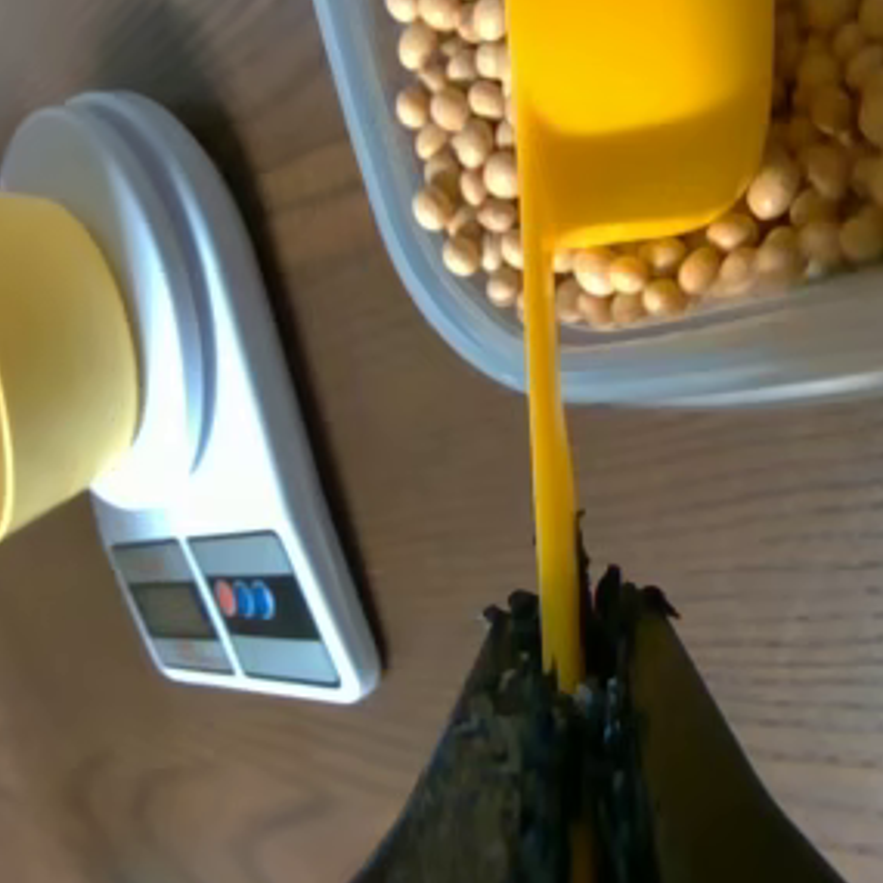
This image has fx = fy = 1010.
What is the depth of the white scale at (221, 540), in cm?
34.5
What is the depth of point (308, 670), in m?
0.329
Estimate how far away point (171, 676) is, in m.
0.413
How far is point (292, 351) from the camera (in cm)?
32.6
